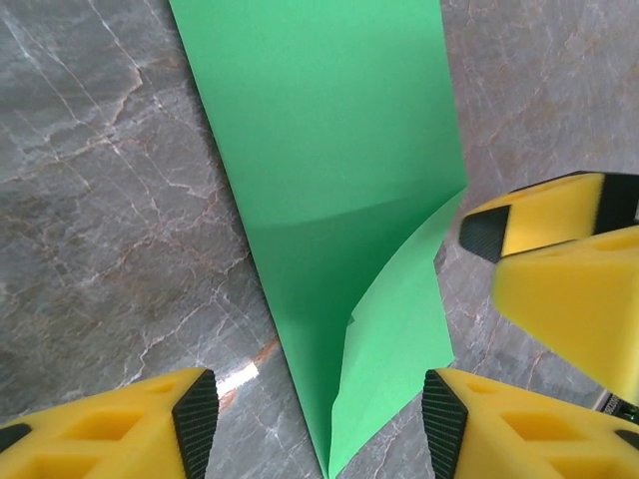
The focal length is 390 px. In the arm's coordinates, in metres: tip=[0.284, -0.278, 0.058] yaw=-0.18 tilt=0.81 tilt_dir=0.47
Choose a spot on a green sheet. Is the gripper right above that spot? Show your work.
Green sheet: at (326, 95)
Going straight down, the gripper lands at: (230, 346)
Error right in the image ≈ 0.037 m
Error up in the image ≈ 0.090 m
Image right, in the arm's axes = (cos(yaw), sin(yaw)) = (cos(-0.18), sin(-0.18)) = (0.984, -0.179)
Image up, in the arm's axes = (-sin(yaw), cos(yaw)) = (0.179, 0.984)
Move = error right · image right + error up · image up = 0.037 · (0.984, -0.179) + 0.090 · (0.179, 0.984) = (0.053, 0.082) m
New position = tip + move = (0.284, -0.278) + (0.053, 0.082) = (0.337, -0.196) m
Length of the move = √(0.053² + 0.082²) = 0.098 m
Lined up (within 0.02 m)? 0.098 ≥ 0.02, so no
